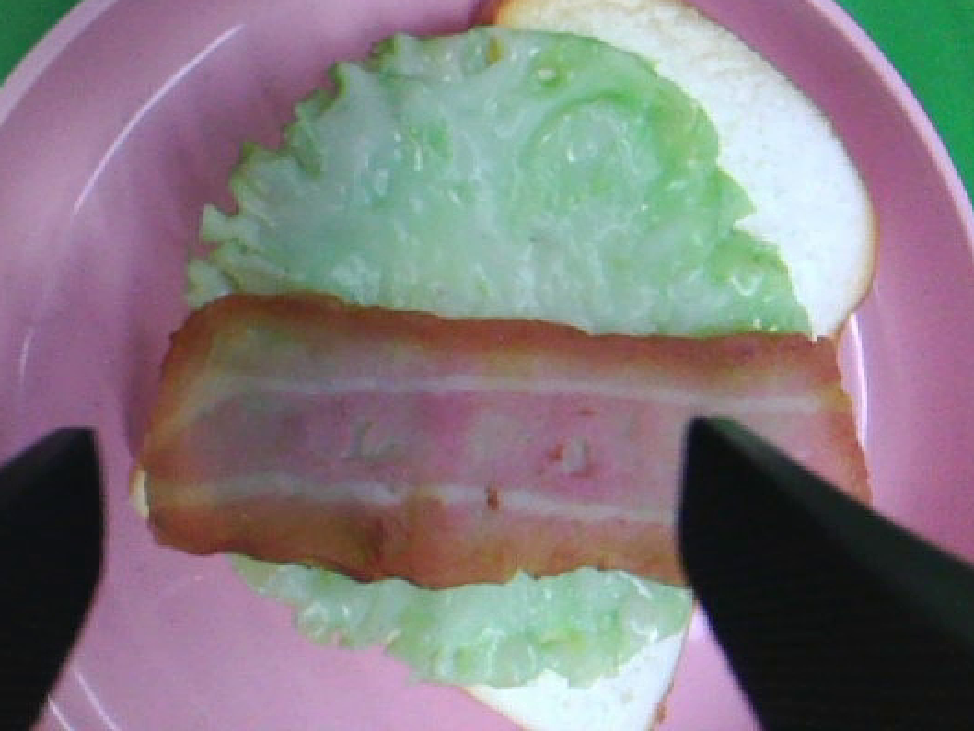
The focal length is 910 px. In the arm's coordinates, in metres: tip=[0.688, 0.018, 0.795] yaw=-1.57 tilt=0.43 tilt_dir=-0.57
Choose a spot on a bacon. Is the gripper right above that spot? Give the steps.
Bacon: pixel (371, 444)
Going straight down, the gripper lands at: (340, 438)
Error right in the picture: about 0.005 m
Error up in the picture: about -0.001 m
Picture right, in the arm's axes = (cos(yaw), sin(yaw)) = (cos(-1.57), sin(-1.57)) = (0.001, -1.000)
Picture up, in the arm's axes = (-sin(yaw), cos(yaw)) = (1.000, 0.001)
Move = error right * picture right + error up * picture up = 0.005 * (0.001, -1.000) + (-0.001) * (1.000, 0.001) = (-0.001, -0.005) m
Goal = tip + move = (0.688, 0.018) + (-0.001, -0.005) = (0.687, 0.013) m
Distance to move = sqrt((-0.001)^2 + (-0.005)^2) = 0.005 m
Lined up (within 0.02 m)? 0.005 < 0.02, so yes
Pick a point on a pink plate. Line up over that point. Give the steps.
Pink plate: pixel (35, 308)
Going straight down, the gripper lands at: (340, 438)
Error right in the picture: about -0.049 m
Error up in the picture: about 0.021 m
Picture right, in the arm's axes = (cos(yaw), sin(yaw)) = (cos(-1.57), sin(-1.57)) = (0.001, -1.000)
Picture up, in the arm's axes = (-sin(yaw), cos(yaw)) = (1.000, 0.001)
Move = error right * picture right + error up * picture up = -0.049 * (0.001, -1.000) + 0.021 * (1.000, 0.001) = (0.021, 0.049) m
Goal = tip + move = (0.688, 0.018) + (0.021, 0.049) = (0.709, 0.067) m
Distance to move = sqrt(0.021^2 + 0.049^2) = 0.053 m
Lined up already (within 0.02 m)? 0.053 >= 0.02, so no
